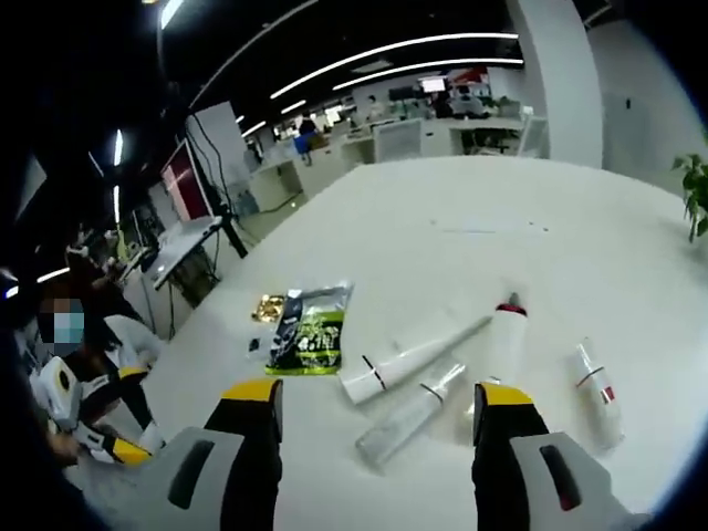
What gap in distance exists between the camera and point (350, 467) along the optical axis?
0.166m

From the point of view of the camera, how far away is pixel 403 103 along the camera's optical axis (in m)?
4.462

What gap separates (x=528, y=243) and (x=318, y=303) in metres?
0.362

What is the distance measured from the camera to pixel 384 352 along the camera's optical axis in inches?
9.05

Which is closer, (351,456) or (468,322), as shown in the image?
(351,456)

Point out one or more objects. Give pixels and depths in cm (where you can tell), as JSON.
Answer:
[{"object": "seated person", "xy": [63, 347]}, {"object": "clear bottle", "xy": [407, 418]}, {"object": "small red-labelled bottle", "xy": [595, 378]}, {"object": "red cap", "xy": [511, 308], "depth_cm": 20.7}, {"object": "white tube", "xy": [410, 356], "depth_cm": 22.4}]

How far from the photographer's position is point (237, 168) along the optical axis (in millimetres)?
3620

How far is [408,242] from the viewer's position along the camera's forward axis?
0.419 meters

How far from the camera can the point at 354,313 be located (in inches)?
12.66

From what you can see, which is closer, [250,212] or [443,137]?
[443,137]

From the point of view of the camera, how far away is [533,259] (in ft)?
0.978

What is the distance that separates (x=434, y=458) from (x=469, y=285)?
22.4 centimetres

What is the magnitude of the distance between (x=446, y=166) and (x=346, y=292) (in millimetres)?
645

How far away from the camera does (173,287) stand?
1291 mm

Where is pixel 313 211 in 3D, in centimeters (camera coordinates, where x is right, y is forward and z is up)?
(-17.1, 70.0, 20.4)

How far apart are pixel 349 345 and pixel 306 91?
6197 millimetres

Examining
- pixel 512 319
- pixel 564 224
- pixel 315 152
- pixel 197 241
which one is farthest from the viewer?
pixel 315 152

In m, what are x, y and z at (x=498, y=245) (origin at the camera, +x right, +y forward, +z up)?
(0.219, 0.348, 0.054)
